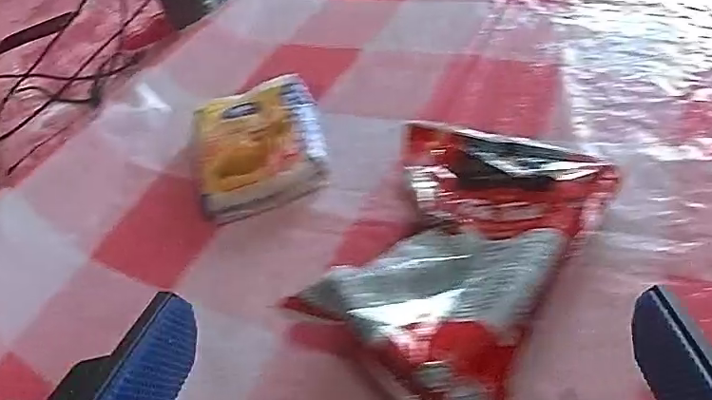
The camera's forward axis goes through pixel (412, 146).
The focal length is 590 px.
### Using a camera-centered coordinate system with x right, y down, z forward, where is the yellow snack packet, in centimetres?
(-6.6, 0.9, 23.2)

